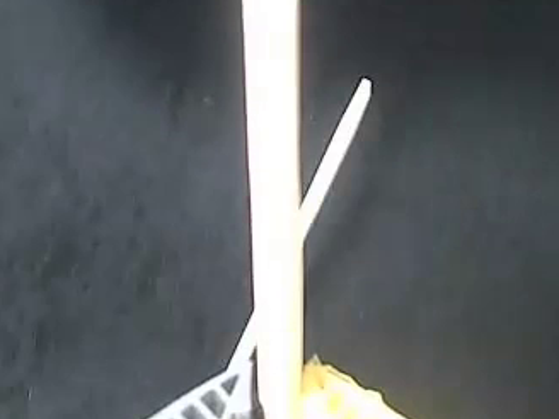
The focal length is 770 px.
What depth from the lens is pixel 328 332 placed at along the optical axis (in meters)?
0.33

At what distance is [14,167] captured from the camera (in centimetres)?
34.4

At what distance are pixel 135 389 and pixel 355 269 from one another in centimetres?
10.7

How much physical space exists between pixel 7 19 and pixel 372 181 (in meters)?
0.18

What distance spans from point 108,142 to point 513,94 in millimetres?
188

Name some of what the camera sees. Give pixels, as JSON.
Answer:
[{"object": "chopstick", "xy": [273, 126]}]

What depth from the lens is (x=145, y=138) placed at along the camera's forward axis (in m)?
0.35

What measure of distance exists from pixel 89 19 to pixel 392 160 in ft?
0.50

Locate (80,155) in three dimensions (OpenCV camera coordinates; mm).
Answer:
(-87, -23, 347)

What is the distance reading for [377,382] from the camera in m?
0.33

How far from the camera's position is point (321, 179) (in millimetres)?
348

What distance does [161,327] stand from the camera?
0.33 m

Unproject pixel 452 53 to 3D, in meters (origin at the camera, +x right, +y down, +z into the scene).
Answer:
(0.081, -0.073, 0.369)

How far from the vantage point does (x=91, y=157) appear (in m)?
0.35

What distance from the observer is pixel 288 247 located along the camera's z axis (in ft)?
0.41
